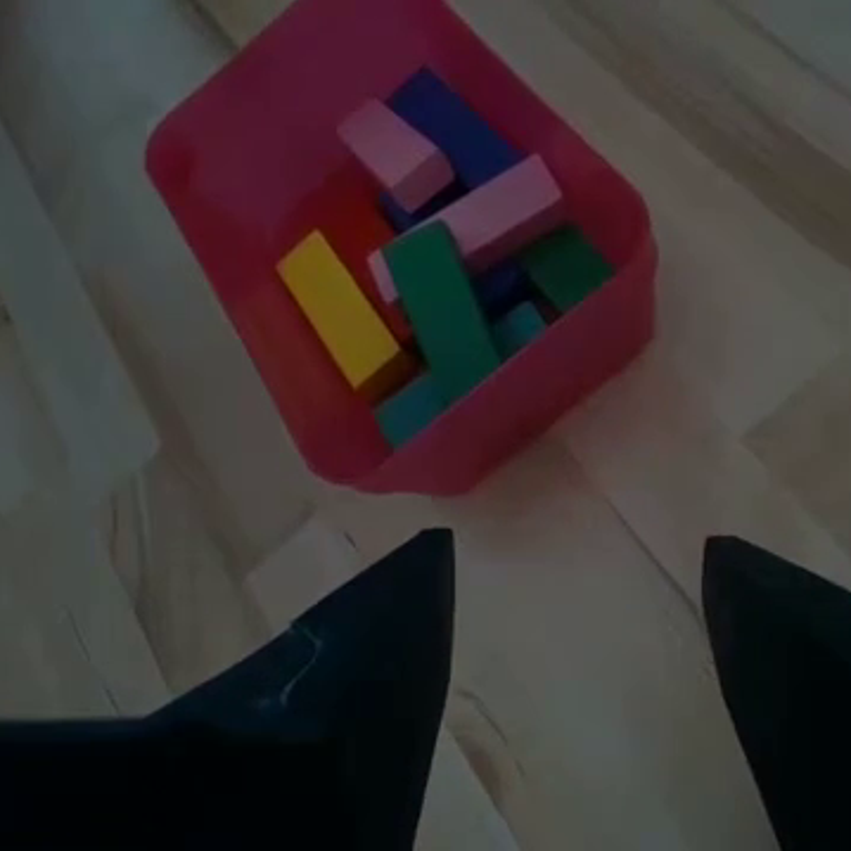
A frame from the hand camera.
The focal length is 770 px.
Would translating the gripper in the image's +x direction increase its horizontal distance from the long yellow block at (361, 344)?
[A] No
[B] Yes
[B] Yes
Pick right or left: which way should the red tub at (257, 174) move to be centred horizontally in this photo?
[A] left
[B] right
[B] right
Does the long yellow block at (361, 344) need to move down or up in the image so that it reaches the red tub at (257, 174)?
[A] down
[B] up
[B] up
